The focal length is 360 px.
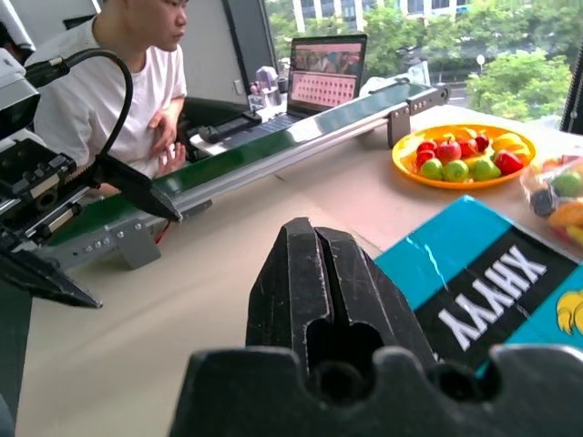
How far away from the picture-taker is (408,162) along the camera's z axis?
561 mm

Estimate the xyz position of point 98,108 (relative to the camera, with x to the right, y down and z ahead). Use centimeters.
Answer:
(-41.9, -24.5, 79.3)

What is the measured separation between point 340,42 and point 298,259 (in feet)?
3.69

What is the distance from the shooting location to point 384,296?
67mm

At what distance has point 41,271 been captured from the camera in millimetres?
205

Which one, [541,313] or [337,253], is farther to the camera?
[541,313]

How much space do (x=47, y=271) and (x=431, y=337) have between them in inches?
8.75

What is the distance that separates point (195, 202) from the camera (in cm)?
50.3

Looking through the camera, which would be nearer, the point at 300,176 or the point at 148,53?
the point at 300,176

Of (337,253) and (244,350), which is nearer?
(244,350)

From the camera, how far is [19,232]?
21.3 centimetres

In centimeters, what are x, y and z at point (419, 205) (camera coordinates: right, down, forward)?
(17.1, -1.7, 46.6)

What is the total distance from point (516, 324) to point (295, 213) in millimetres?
336

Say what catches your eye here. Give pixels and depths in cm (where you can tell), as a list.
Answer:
- teal bag (492, 291): 21.0 cm
- person (117, 83)

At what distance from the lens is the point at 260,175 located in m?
0.56

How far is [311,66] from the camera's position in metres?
1.16

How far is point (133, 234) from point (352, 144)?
0.39 metres

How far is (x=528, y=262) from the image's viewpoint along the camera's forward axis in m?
0.22
